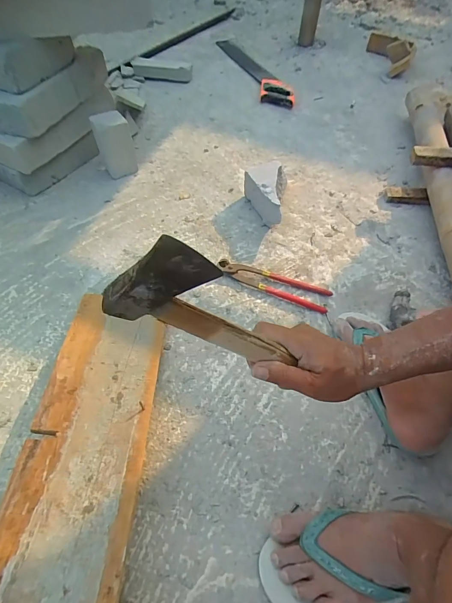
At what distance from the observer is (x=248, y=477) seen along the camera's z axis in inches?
20.51

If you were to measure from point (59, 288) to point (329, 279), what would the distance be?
1.843 ft

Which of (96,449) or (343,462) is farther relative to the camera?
(343,462)

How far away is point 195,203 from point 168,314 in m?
0.623

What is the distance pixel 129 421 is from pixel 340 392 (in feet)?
0.995

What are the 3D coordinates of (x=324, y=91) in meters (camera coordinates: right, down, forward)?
(0.329, -0.698, 1.133)

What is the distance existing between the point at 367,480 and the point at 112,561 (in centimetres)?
37.1

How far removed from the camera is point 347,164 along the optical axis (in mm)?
932

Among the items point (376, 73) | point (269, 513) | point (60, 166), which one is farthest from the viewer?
point (376, 73)

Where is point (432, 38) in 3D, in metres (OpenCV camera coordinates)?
(0.831, -1.054, 1.365)

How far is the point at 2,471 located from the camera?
51.5 cm

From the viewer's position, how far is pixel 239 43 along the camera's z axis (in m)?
1.278

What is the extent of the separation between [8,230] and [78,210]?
0.156 m

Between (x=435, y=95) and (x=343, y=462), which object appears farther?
(x=435, y=95)

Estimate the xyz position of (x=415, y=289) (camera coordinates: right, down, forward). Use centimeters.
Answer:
(39.6, -2.5, 70.9)

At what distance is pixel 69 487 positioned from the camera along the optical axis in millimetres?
423

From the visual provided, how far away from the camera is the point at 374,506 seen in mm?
500

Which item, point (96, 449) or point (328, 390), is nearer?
point (328, 390)

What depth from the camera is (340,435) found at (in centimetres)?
55.5

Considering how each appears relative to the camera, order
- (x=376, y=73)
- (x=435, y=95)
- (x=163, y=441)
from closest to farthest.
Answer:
(x=163, y=441) < (x=435, y=95) < (x=376, y=73)

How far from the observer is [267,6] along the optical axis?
1.457m

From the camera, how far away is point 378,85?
1163mm

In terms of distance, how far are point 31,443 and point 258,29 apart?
5.232 feet
